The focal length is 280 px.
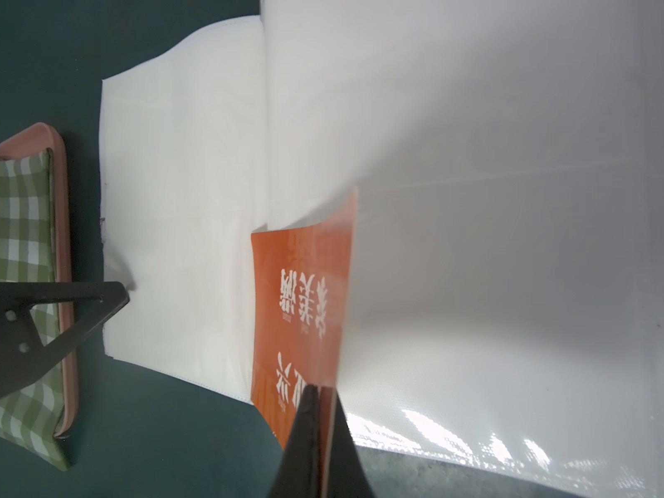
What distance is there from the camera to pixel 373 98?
14.2cm

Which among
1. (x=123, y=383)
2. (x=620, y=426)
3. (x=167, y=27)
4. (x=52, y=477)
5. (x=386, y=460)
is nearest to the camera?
(x=620, y=426)

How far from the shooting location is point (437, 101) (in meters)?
0.13

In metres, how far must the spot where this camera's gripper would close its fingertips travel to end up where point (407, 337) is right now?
0.07

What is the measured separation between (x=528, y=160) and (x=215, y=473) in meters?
0.28

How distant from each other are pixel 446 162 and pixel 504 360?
0.09 metres

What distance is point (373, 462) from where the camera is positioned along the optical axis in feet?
0.54

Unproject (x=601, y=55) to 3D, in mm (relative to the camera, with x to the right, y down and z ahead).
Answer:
(105, -71, 118)

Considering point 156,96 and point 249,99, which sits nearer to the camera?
point 249,99

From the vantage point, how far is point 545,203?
12.4 centimetres

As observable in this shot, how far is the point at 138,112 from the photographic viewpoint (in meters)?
0.23

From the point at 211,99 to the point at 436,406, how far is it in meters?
0.23

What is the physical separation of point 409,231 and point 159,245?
0.20 meters

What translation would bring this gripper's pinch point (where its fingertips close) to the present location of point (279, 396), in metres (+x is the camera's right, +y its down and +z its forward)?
(-0.018, 0.016, 0.037)

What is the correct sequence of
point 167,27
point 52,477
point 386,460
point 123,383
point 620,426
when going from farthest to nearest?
point 52,477
point 123,383
point 167,27
point 386,460
point 620,426

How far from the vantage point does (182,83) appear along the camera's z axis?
20.5cm

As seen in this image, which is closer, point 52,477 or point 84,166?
point 84,166

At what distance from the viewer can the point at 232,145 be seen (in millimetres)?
186

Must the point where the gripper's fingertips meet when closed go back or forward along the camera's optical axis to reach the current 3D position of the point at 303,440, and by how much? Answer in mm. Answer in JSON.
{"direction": "back", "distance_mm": 24}

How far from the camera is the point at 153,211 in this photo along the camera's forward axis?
21.8 cm

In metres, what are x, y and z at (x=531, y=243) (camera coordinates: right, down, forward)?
(0.084, -0.002, 0.126)

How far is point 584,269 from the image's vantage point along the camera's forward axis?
121 millimetres

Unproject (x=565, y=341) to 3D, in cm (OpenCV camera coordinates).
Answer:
(9.7, 3.6, 12.5)

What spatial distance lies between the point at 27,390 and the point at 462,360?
1.545ft

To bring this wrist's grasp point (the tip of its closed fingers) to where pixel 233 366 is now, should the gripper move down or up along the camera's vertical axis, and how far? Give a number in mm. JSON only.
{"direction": "down", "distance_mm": 29}

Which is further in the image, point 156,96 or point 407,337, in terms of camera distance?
point 156,96

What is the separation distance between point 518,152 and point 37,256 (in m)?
0.43
